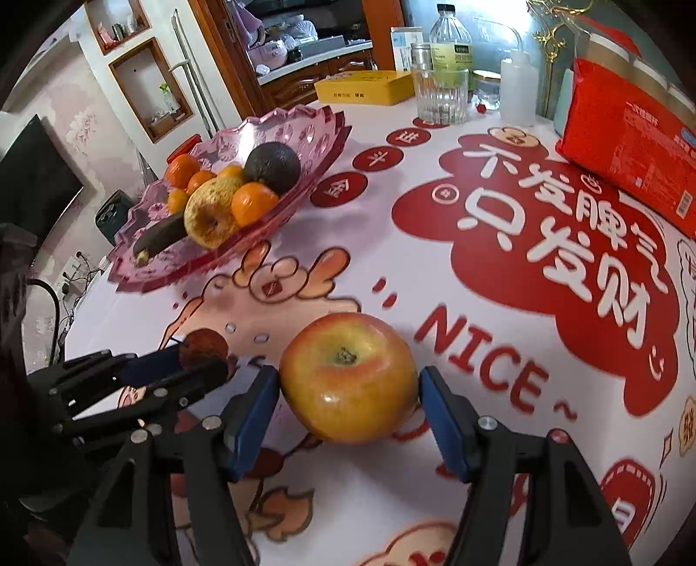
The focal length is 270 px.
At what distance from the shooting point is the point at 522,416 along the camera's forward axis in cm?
12.1

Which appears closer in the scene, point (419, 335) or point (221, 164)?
point (419, 335)

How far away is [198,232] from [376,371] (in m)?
0.190

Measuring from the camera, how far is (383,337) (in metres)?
0.116

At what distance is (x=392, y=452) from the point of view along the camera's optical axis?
0.426 ft

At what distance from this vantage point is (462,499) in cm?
10.6

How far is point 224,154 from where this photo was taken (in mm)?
289

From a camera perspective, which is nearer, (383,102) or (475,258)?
(475,258)

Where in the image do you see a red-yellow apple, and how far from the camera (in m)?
[348, 379], 0.102 m

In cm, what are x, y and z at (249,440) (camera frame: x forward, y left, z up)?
(7.9, 3.5, -4.9)

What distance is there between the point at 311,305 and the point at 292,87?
137.2 cm

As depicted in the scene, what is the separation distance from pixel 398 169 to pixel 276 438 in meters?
0.268

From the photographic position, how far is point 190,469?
2.14 inches

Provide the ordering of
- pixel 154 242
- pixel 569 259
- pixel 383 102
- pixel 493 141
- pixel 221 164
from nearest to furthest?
pixel 569 259
pixel 154 242
pixel 493 141
pixel 221 164
pixel 383 102

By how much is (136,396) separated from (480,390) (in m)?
0.284

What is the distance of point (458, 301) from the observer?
167 mm

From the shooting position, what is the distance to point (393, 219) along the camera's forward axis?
0.216 m

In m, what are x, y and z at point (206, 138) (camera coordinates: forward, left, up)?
(1.057, 0.744, 0.846)
